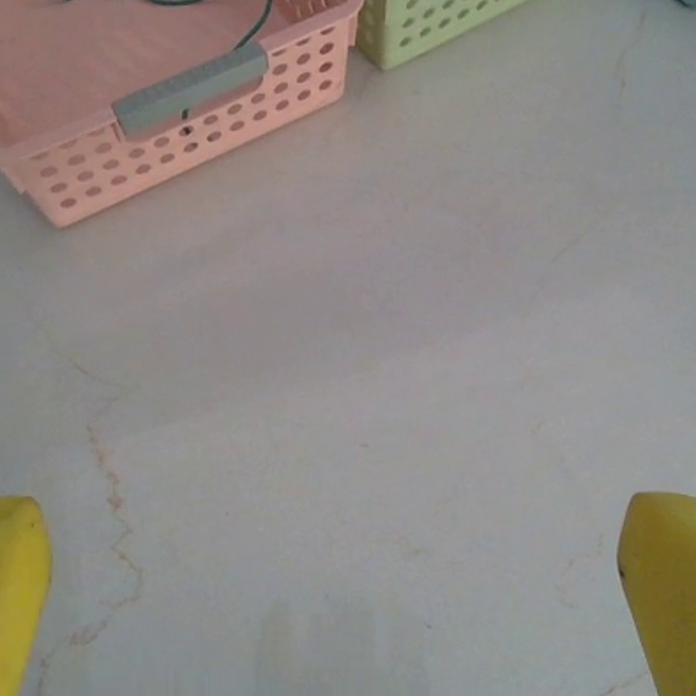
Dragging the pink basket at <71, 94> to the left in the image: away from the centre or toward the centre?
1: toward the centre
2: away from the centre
2: away from the centre
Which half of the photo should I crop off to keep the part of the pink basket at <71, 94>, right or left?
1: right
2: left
1: right
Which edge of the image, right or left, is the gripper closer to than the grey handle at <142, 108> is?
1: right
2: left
1: right
